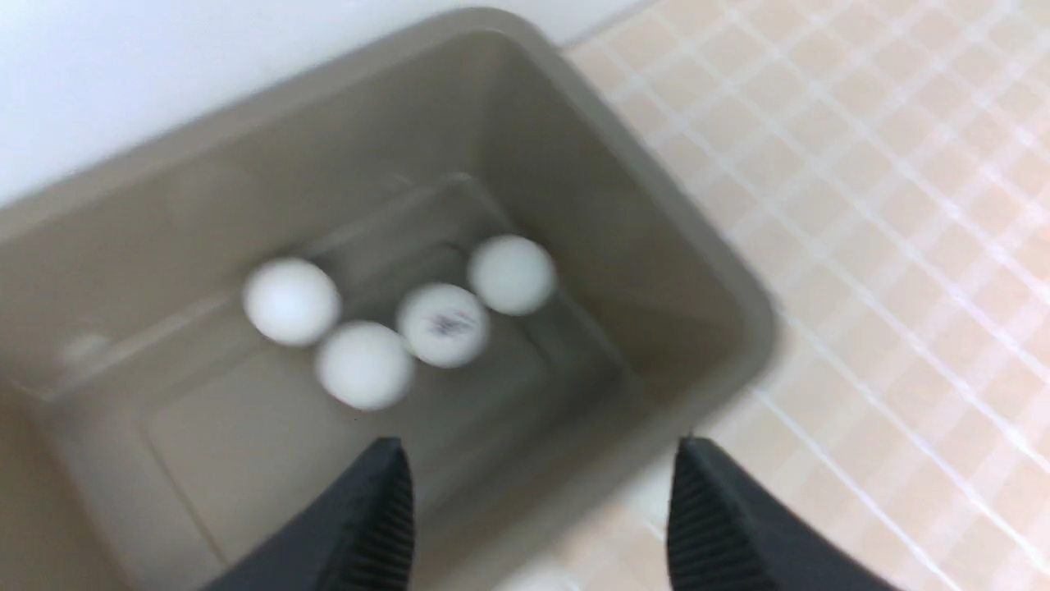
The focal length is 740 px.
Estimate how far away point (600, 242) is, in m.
0.368
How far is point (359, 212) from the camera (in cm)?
39.0
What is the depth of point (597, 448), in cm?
33.5
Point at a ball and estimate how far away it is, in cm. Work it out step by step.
Position in the image: (362, 362)
Edge pixels: (322, 343), (408, 386)
Size in pixels = √((408 − 322)² + (386 − 343)²) = 96 px
Real size ≈ 4.3 cm
Depth = focal length × real size ÷ size in pixels = 740 × 4.3 ÷ 96 = 33.1 cm
